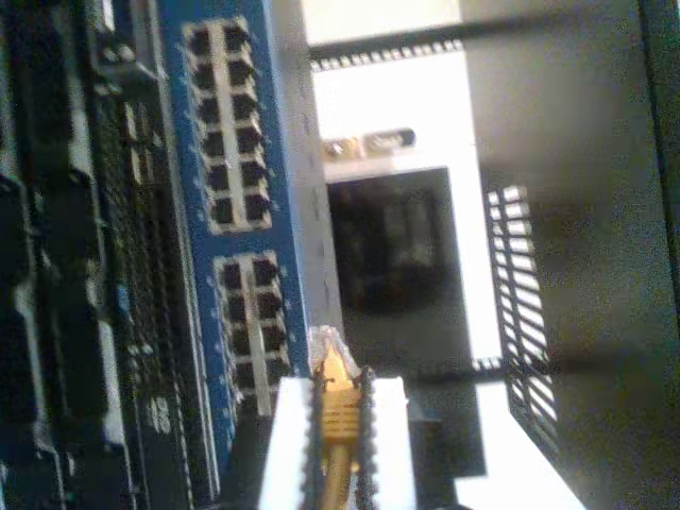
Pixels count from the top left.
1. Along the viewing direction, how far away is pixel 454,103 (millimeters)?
~717 mm.
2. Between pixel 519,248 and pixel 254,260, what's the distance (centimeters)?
~30.7 cm.
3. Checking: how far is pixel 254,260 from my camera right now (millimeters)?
~266 mm.
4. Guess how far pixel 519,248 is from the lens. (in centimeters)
~51.8 cm.
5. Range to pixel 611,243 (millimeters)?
~318 mm.
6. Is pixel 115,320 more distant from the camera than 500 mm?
No.
